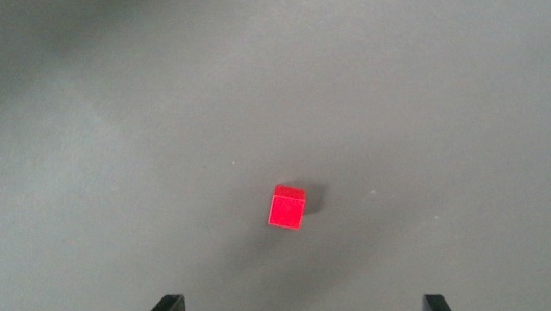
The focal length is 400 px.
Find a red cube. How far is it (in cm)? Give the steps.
Location: (289, 202)
Opposite edges: (284, 226), (291, 187)
Size in pixels = √((291 − 284)² + (226 − 187)²) = 40 px
Actual size ≈ 4.5 cm
Distance = focal length × actual size ÷ size in pixels = 400 × 4.5 ÷ 40 = 45.0 cm
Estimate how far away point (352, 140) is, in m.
0.46
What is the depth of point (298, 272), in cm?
49.8
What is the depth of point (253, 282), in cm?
49.9
